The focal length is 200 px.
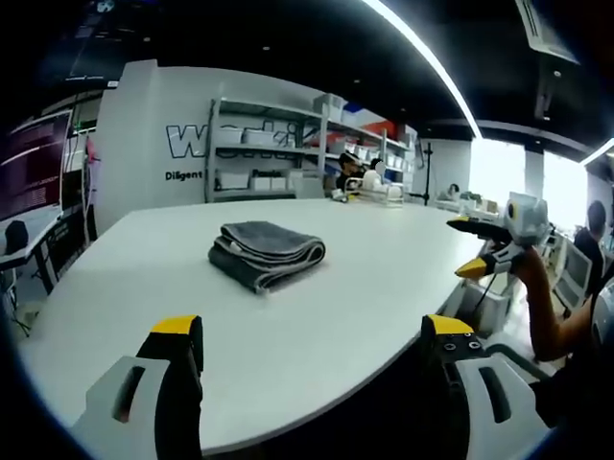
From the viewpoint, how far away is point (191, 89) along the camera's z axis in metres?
1.939

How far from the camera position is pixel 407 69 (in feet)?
7.140

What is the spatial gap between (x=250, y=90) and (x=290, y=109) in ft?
2.689

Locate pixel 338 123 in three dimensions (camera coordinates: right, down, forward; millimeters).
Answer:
(432, -1682, 2869)

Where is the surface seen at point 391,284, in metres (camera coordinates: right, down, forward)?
(0.151, 0.100, 0.349)

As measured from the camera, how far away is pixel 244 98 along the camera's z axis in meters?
2.454

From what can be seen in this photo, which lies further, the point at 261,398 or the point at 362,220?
the point at 362,220

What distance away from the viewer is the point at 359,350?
197 millimetres

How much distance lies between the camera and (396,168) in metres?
3.950

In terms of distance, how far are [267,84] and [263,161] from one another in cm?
131.1

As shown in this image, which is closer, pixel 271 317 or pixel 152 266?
pixel 271 317

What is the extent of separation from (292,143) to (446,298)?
3.314m

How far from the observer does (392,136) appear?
475.0 cm

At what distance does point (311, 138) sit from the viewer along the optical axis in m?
3.302

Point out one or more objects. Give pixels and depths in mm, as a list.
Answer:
- table (403,259): 467 mm

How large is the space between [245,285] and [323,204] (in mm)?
1010

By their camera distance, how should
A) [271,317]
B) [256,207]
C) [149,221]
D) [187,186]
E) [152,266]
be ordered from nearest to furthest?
[271,317], [152,266], [149,221], [256,207], [187,186]

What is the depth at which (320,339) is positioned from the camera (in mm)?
215
